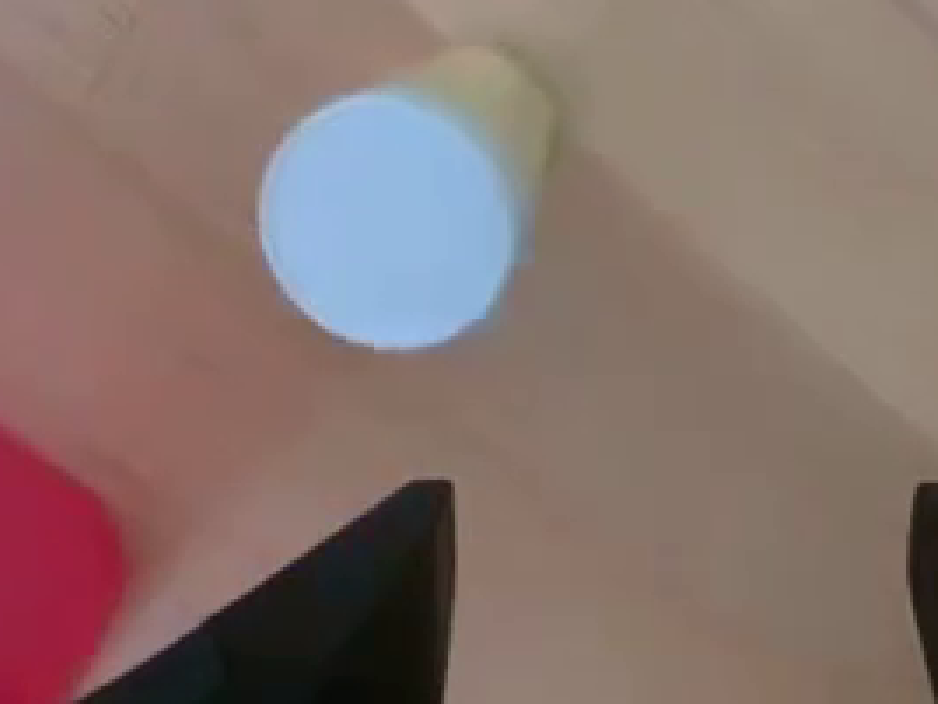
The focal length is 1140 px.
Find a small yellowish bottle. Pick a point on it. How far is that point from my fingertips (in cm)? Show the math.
Where the fingertips would meet: at (706, 528), depth ≈ 10.9 cm
Small yellowish bottle: at (397, 211), depth ≈ 9.9 cm
Forward = object depth - fingertip depth = 9.9 - 10.9 = -1.0 cm
Right of the fingertips ≈ -2.8 cm
Down from the fingertips ≈ -2.9 cm
Straight-line distance = √(forward² + right² + down²) = √((-1.0)² + (-2.8)² + (-2.9)²) = 4.2 cm
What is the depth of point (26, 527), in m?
0.17
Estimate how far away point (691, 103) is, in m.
0.16
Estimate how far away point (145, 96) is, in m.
0.16
